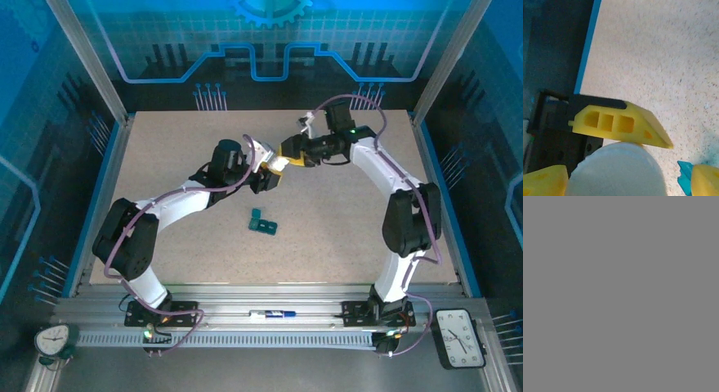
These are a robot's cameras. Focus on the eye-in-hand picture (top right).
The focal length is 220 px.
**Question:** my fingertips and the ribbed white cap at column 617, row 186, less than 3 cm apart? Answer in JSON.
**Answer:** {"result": true}

